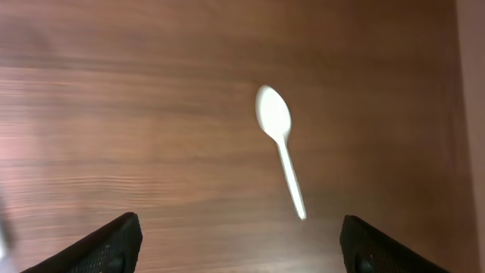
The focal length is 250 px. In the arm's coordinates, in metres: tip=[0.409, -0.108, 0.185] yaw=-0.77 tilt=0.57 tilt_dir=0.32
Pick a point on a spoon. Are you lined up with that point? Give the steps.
Spoon: pixel (271, 108)
Where the gripper would land: (192, 177)
Offset right in the picture ~ 0.091 m
Offset up in the picture ~ 0.081 m
Picture right, in the arm's axes = (cos(yaw), sin(yaw)) = (cos(-0.77), sin(-0.77)) = (0.718, -0.696)
Picture up, in the arm's axes = (-sin(yaw), cos(yaw)) = (0.696, 0.718)
Move = offset right * picture right + offset up * picture up = 0.091 * (0.718, -0.696) + 0.081 * (0.696, 0.718) = (0.122, -0.005) m
New position = tip + move = (0.409, -0.108) + (0.122, -0.005) = (0.531, -0.113) m
Length of the move = sqrt(0.122**2 + (-0.005)**2) = 0.122 m
Lined up (within 0.02 m)? 0.122 >= 0.02, so no
